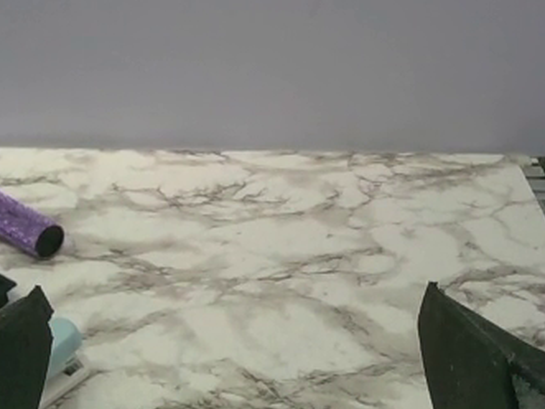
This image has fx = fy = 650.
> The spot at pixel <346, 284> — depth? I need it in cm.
Depth: 58.3 cm.
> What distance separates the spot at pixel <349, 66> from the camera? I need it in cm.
Roughly 73.0 cm.
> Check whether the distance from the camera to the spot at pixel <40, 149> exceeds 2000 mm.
No.
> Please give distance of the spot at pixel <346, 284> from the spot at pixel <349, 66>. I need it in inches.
It's about 10.6 in.
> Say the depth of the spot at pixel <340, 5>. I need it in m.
Maybe 0.693 m.
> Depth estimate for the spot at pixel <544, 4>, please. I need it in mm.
I'd estimate 685 mm.
